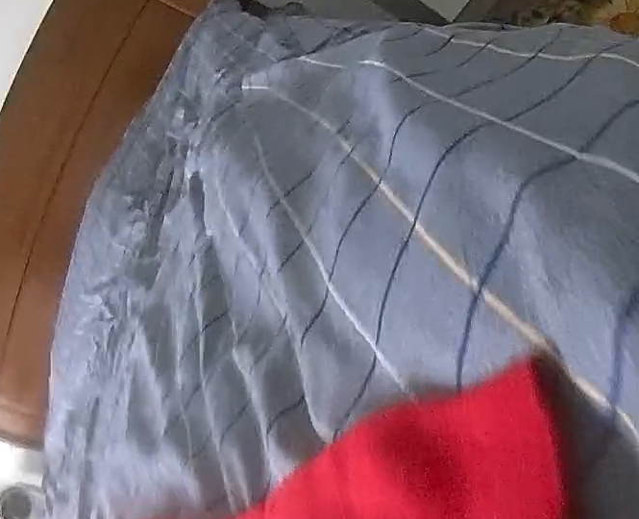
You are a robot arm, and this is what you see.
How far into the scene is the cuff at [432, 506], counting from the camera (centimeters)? 13 cm
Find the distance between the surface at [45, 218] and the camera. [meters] 1.68 m
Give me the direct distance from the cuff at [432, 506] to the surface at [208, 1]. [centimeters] 165 cm
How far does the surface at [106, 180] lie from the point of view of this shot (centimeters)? 148 cm
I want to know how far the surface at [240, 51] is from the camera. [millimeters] 1178 mm
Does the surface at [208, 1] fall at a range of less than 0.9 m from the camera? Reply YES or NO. NO
